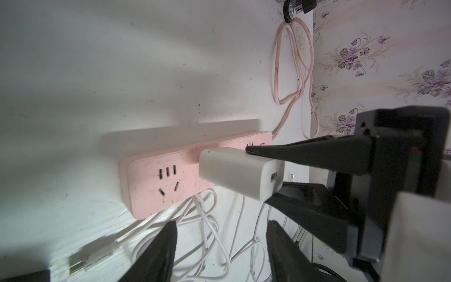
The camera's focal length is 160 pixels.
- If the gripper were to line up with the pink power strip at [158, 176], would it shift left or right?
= left
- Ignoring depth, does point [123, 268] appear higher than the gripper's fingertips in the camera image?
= no
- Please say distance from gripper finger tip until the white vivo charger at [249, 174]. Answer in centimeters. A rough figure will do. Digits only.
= 4
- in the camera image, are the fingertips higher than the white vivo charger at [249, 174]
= no
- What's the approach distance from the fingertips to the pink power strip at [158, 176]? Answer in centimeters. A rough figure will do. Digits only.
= 4
